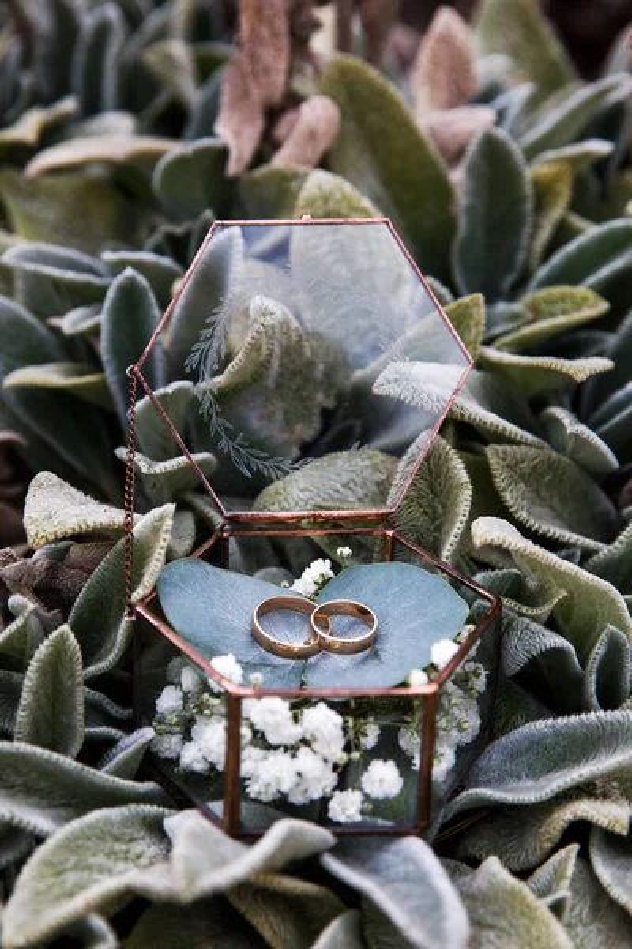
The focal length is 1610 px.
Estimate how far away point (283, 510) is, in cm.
49.3
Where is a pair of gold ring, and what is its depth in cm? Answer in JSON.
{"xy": [316, 627], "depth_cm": 44.9}
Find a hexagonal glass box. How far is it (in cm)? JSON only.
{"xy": [285, 503], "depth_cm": 49.3}
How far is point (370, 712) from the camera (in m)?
0.421
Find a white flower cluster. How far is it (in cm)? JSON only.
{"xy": [272, 745], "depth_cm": 41.9}
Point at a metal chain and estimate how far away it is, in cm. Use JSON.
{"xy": [131, 492], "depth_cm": 47.2}
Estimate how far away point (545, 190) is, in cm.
64.3
